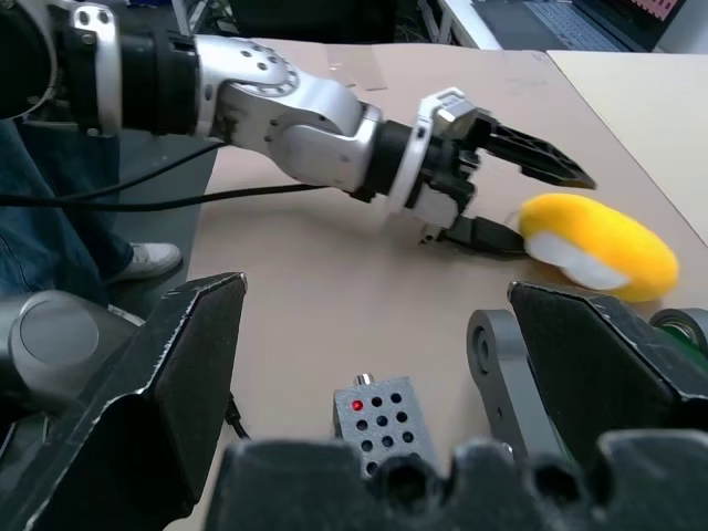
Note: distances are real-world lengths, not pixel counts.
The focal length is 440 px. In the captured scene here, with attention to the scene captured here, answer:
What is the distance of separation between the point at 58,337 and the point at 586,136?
0.523 metres

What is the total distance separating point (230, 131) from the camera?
27.3 cm

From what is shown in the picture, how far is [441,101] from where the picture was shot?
10.75 inches

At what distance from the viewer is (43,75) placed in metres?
0.218

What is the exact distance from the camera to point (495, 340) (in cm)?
20.9

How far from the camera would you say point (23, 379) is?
1.022 ft

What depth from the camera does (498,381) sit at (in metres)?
0.201

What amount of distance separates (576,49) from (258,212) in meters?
0.819

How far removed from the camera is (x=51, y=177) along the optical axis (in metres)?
0.796

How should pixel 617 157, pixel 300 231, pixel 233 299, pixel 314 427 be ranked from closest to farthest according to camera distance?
pixel 233 299, pixel 314 427, pixel 300 231, pixel 617 157

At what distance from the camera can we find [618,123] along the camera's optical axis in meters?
0.475

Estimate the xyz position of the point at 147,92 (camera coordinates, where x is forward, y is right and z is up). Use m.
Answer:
(0.244, -0.113, 0.097)

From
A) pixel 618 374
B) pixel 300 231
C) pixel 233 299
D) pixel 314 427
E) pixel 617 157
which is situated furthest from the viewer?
pixel 617 157

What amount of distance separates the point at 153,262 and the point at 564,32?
1.096 m

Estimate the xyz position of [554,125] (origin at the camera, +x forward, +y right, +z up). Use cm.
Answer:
(46.4, 22.1, 14.9)

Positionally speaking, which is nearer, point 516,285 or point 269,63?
point 516,285

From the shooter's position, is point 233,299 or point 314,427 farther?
point 314,427

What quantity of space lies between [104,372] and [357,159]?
0.227m

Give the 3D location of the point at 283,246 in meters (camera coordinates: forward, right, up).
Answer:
(0.317, -0.047, 0.013)

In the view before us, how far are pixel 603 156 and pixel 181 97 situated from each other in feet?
1.292

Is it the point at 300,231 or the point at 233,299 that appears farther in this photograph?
the point at 300,231

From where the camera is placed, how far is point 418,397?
246mm
